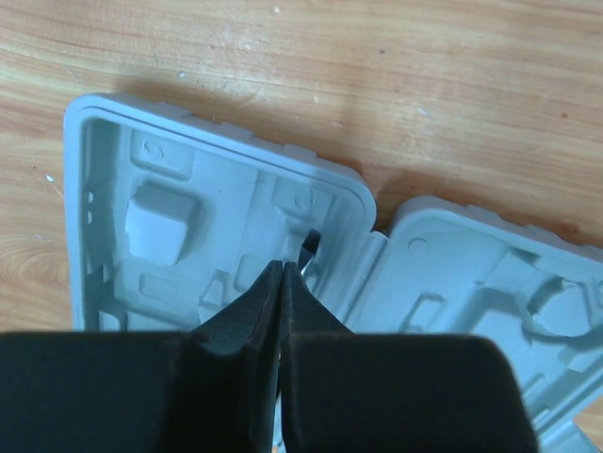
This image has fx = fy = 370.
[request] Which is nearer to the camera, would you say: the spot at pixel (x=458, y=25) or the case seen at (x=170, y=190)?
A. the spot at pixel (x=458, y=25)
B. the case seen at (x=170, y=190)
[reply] A. the spot at pixel (x=458, y=25)
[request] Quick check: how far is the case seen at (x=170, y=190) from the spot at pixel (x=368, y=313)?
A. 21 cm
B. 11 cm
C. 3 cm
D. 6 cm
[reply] B. 11 cm
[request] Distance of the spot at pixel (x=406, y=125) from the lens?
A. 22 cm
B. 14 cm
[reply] B. 14 cm
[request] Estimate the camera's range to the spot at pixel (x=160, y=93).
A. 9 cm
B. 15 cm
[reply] B. 15 cm
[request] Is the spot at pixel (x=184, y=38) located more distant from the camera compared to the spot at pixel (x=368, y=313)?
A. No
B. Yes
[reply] A. No
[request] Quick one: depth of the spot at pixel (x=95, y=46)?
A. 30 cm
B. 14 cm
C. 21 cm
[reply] B. 14 cm
